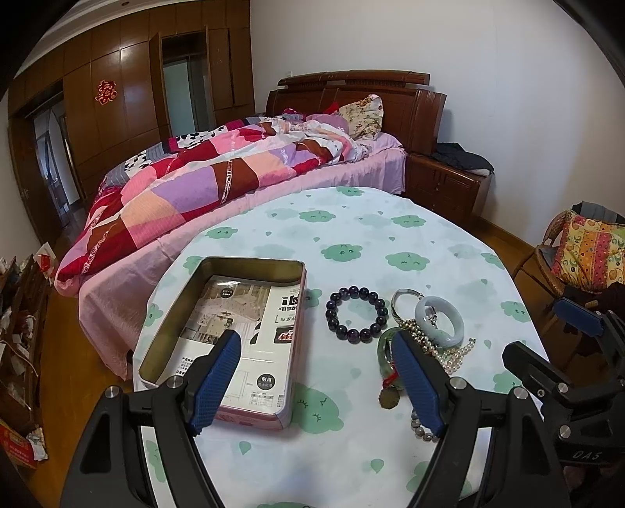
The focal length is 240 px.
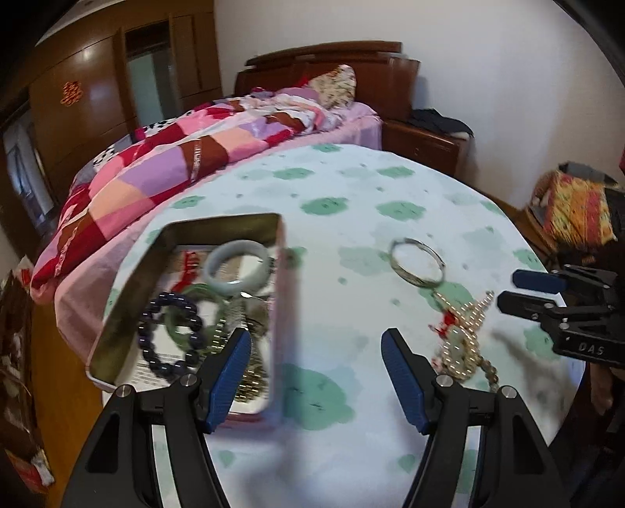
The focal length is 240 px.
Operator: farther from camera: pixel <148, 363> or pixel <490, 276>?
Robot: Pixel <490, 276>
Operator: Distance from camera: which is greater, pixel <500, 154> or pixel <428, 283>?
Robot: Pixel <500, 154>
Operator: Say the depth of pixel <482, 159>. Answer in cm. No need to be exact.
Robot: 124 cm
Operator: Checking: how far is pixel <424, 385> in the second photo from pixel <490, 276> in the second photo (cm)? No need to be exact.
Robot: 22 cm
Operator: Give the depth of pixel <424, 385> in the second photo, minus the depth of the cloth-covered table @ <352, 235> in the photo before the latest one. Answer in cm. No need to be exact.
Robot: -35 cm
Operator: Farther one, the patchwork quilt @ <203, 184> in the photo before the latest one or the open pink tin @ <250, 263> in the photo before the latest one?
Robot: The patchwork quilt
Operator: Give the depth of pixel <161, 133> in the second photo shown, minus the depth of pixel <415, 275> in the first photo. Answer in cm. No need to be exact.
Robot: 48 cm
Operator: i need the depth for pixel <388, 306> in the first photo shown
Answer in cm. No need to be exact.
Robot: 30 cm
